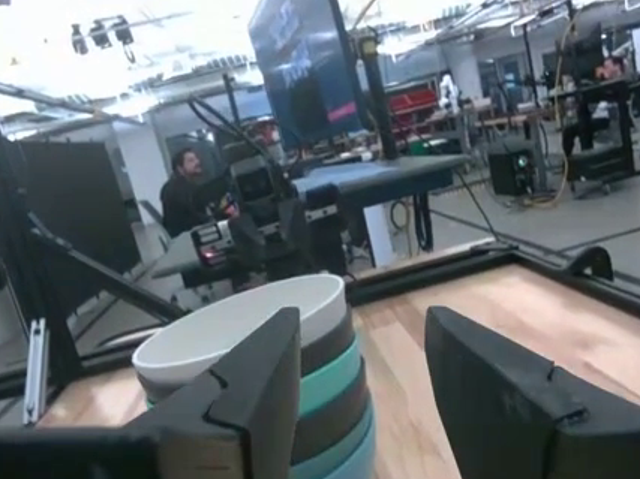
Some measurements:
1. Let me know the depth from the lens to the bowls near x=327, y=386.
1.0 feet
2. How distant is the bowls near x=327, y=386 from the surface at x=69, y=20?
17.7 feet
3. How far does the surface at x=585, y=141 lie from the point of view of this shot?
15.4 feet
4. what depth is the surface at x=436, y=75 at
17.7 feet
